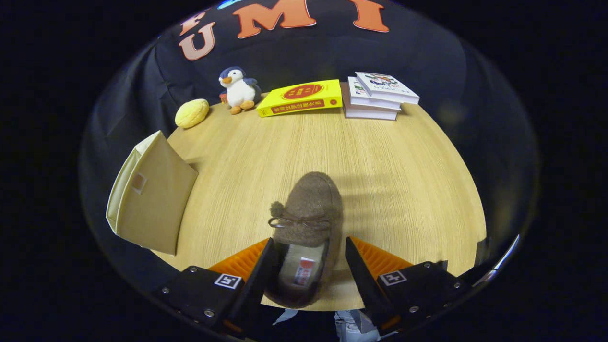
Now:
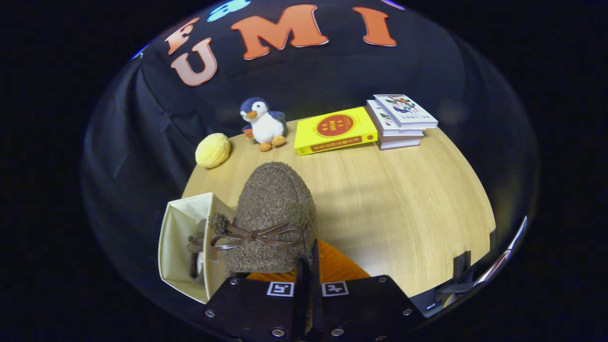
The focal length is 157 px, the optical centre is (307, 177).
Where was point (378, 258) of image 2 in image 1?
hidden
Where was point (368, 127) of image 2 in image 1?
[334, 92]
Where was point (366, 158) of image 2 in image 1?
[327, 123]
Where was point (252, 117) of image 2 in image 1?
[227, 83]
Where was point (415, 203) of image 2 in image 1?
[371, 175]
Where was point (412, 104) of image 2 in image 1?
[394, 82]
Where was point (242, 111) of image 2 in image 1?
[220, 77]
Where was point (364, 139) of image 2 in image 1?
[326, 103]
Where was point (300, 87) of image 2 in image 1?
[284, 61]
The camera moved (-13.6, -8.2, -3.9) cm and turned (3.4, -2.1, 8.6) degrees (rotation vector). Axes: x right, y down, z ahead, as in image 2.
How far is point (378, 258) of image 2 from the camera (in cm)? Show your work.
Same point in image 1: hidden, so can't triangulate
Depth by eye ≈ 27.3 cm
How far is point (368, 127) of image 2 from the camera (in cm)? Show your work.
Same point in image 1: (334, 92)
Lens distortion: too large to triangulate
Depth by eye ≈ 43.9 cm
